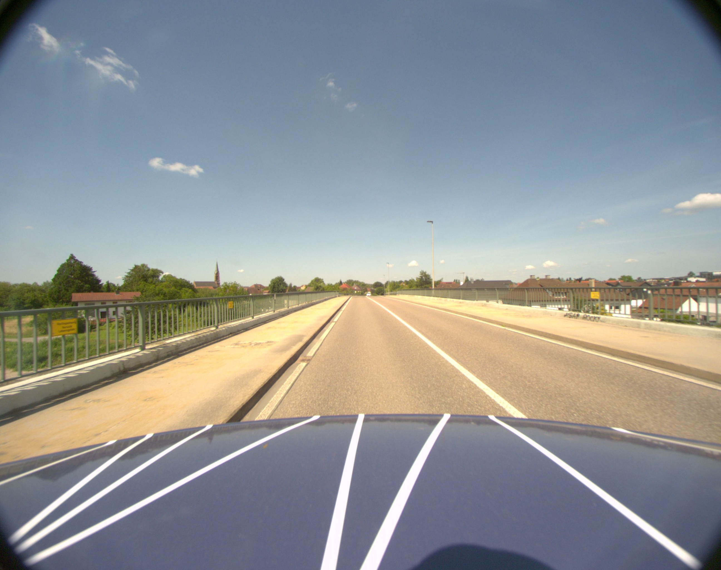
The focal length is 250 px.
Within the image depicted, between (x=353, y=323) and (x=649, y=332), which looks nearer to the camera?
(x=649, y=332)

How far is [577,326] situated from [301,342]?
8.91m

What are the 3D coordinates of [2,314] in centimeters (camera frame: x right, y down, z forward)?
(-11121, 831, 7843)

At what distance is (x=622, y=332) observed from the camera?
7181mm

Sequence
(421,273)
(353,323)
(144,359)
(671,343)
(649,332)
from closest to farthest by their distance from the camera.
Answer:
(144,359) → (671,343) → (649,332) → (353,323) → (421,273)

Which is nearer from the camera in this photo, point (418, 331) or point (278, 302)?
point (418, 331)

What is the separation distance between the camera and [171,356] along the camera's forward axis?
528cm

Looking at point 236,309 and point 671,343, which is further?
point 236,309

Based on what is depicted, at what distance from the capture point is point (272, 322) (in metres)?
11.2

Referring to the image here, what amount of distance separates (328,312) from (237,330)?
7.64 metres

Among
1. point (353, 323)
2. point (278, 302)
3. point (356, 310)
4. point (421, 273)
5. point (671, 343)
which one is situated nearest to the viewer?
point (671, 343)

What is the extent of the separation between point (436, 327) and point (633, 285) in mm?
108358

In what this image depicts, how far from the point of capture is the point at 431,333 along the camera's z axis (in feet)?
28.4

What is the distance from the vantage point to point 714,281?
6306cm

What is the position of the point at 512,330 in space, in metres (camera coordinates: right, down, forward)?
(4.98, 1.41, 8.37)

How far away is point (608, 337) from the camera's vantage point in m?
6.54

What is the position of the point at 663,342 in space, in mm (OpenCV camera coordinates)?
(7090, 1280, 5951)

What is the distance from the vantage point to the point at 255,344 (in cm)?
702

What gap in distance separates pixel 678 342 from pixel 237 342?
1089cm

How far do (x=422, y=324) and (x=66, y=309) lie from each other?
87.4 metres

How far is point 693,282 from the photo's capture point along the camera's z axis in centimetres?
6666

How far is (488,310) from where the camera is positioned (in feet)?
46.0

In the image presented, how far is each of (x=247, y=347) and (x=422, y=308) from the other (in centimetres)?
1367
